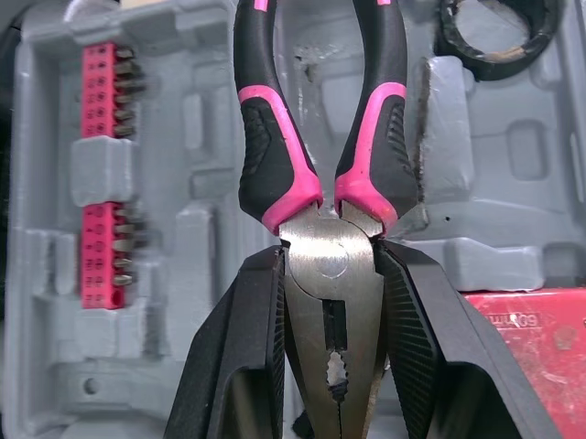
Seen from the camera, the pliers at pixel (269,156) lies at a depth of 9.2 cm.
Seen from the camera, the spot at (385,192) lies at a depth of 8.9 cm.
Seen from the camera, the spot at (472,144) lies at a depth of 14.5 cm.
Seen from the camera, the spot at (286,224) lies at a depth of 9.0 cm.
